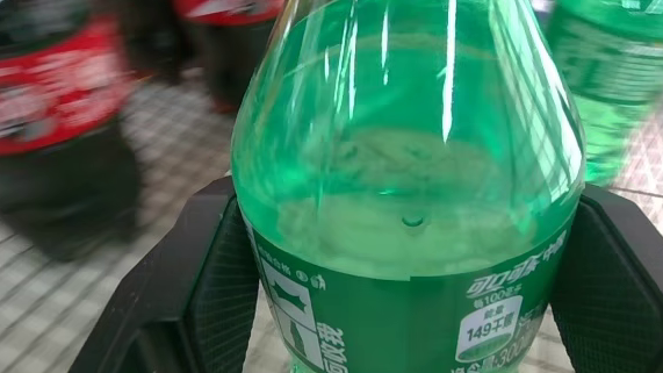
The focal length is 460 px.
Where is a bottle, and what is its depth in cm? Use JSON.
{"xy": [425, 281], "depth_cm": 6.1}
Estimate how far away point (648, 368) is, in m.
0.06
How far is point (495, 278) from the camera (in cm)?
6.3
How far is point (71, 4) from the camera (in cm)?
14.9
